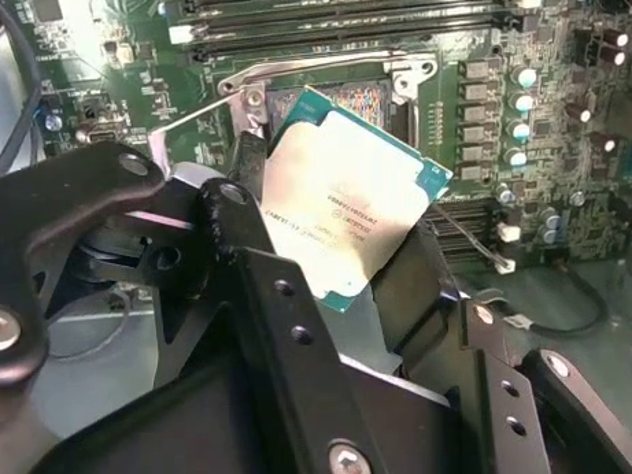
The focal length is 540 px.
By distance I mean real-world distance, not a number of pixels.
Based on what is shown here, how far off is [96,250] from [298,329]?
45 millimetres

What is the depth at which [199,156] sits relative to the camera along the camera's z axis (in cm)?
27.5

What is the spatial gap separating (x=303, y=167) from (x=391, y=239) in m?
0.031

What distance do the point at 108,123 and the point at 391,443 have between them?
0.762 feet

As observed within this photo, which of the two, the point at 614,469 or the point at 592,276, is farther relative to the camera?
the point at 592,276

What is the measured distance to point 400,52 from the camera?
0.254 m

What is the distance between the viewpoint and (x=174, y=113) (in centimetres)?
26.3

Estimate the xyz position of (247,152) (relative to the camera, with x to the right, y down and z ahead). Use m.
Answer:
(-0.018, -0.021, 0.138)

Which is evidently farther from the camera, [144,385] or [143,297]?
[143,297]

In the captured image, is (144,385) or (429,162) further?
(144,385)

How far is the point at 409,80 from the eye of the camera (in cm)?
25.6

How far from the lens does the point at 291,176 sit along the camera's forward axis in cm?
13.8

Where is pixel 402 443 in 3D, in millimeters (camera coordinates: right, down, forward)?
(13, 30, 80)

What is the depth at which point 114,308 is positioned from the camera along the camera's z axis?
0.313 meters

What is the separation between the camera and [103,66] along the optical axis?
0.250m

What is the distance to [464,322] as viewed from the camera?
0.385 ft

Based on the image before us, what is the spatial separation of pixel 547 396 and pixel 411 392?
34 millimetres
